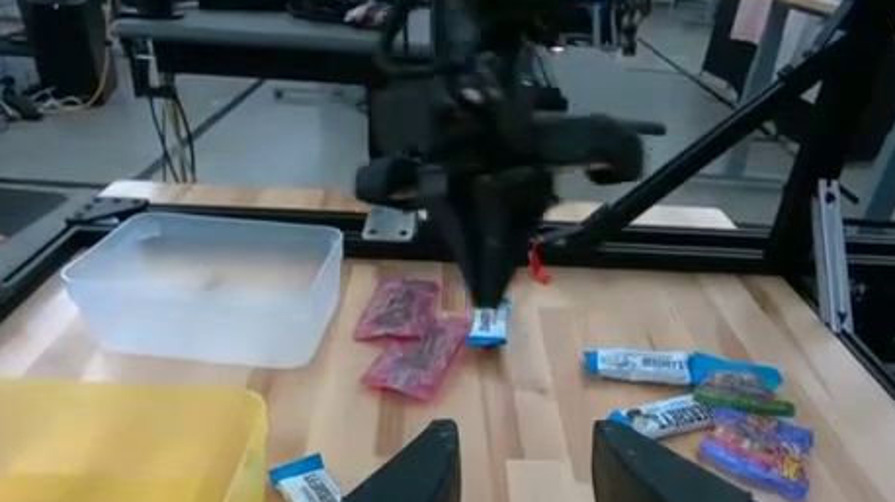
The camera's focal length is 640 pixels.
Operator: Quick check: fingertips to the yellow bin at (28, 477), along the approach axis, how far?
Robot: 0.227 metres
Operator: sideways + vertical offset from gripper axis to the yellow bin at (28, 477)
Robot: left: 0.276 metres, then down: 0.153 metres
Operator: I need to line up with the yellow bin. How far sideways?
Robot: left: 0.276 metres
